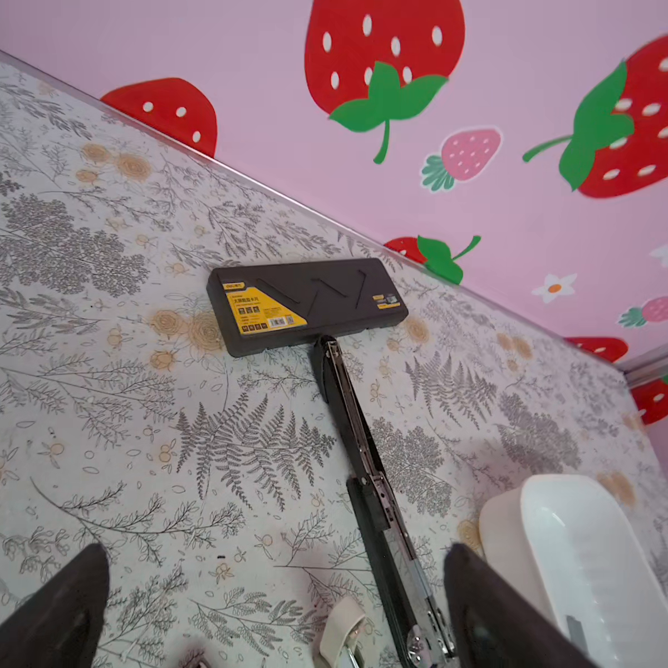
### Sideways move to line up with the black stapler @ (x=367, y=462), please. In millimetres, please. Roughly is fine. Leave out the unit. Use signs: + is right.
87

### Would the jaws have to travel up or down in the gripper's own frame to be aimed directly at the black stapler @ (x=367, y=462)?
down

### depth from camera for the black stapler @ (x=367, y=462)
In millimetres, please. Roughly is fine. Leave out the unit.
356

